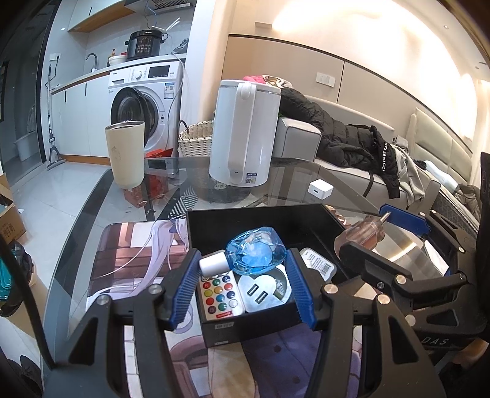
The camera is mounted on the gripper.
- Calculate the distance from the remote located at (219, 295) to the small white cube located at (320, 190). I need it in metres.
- About 0.334m.
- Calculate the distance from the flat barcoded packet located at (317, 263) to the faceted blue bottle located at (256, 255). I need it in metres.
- About 0.121m.
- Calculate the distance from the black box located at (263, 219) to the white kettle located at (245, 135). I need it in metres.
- About 0.156m.
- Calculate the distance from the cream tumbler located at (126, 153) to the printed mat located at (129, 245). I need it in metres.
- About 0.180m.
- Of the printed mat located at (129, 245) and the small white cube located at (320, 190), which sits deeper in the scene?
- The small white cube.
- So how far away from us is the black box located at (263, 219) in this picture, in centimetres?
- About 21.8cm.
